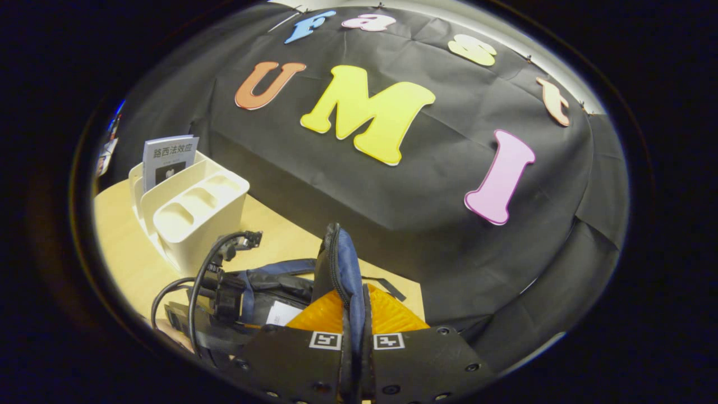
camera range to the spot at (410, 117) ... 431 millimeters
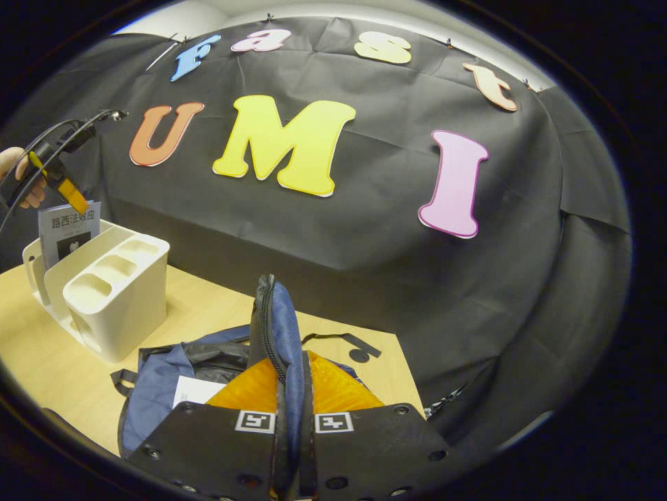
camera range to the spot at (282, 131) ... 497 millimeters
